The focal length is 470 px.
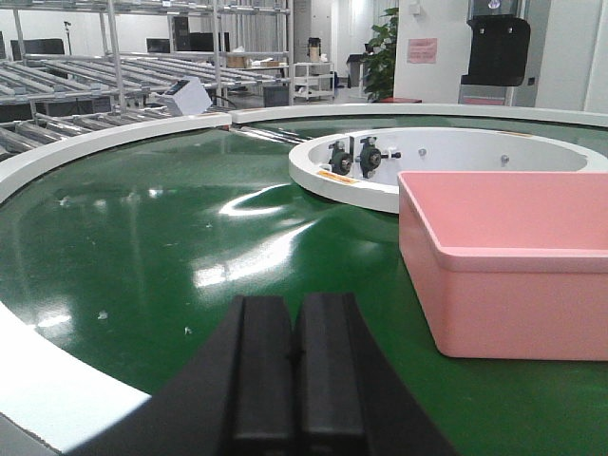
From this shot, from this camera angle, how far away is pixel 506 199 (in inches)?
22.16

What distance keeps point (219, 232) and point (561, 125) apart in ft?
3.949

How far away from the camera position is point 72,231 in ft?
2.081

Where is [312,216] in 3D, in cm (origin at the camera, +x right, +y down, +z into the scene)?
(2.8, 1.3, 69.6)

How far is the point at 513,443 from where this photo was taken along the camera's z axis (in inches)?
12.02

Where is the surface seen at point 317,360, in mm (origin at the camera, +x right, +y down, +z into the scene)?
(5, 30, 94)

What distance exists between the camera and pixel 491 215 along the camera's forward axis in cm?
56.9

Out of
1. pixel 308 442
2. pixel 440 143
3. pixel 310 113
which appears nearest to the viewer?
pixel 308 442

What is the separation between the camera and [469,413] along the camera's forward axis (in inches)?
12.98

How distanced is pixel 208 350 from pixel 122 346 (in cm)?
33.8

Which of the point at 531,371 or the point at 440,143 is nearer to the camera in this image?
the point at 531,371

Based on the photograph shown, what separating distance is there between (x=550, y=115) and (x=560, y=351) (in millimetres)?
1303

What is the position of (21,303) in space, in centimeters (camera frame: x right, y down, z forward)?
(-26.3, 9.3, 46.1)

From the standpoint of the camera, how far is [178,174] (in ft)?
2.996

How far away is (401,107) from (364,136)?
0.578 meters

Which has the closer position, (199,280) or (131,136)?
(199,280)

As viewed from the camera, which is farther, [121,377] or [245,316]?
[121,377]

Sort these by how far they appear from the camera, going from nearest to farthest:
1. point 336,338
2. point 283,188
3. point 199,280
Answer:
point 336,338
point 199,280
point 283,188

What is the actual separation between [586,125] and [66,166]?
1.393 metres

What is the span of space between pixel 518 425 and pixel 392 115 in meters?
1.384

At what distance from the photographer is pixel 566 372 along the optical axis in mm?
369

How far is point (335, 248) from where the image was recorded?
0.591 metres

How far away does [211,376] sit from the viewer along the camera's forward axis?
8.9 cm
